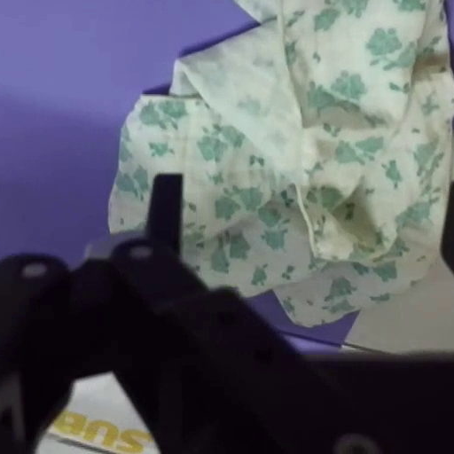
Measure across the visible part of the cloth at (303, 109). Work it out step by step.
Physical size ≈ 15.8 cm
Endpoints: (183, 55), (449, 176)
Apparent size = √((449 - 183)² + (176 - 55)²) = 292 px
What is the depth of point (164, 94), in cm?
34.3
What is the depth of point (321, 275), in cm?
39.2
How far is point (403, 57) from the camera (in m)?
0.305
